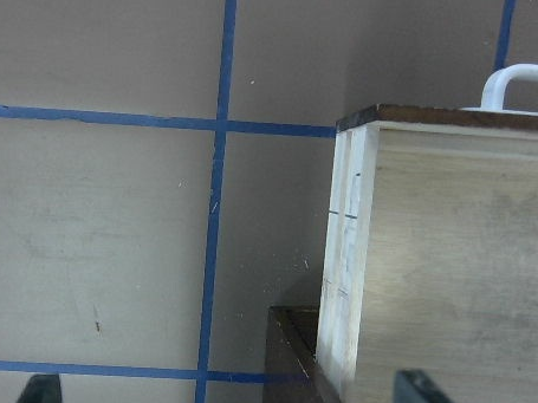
* **L/R offset to the white bar handle (cm; count left as positive):** -19.4
* **fingertip plane to the white bar handle (cm):** 21.0
* **gripper-frame vertical shift to the white bar handle (cm; use signs: + is down):** -10.4
